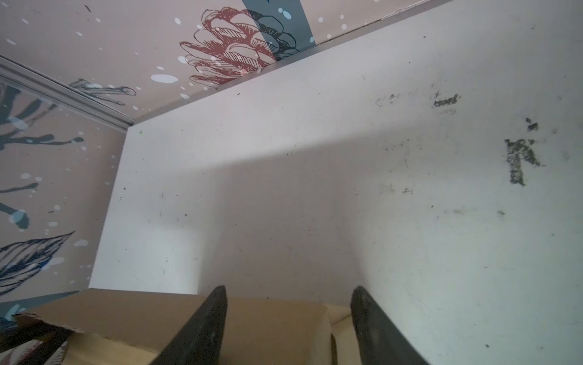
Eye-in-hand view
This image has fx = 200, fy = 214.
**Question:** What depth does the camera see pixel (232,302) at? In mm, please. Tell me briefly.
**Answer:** Approximately 163mm.

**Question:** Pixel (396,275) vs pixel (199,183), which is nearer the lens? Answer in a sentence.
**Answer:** That would be pixel (396,275).

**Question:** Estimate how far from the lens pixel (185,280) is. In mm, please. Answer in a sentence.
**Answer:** It's about 373mm away.

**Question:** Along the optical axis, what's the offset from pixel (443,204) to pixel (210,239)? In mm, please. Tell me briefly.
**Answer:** 140mm, approximately.

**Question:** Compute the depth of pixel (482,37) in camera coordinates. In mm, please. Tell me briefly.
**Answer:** Somewhere near 252mm.

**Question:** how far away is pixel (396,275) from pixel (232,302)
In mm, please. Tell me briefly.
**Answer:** Close to 182mm.

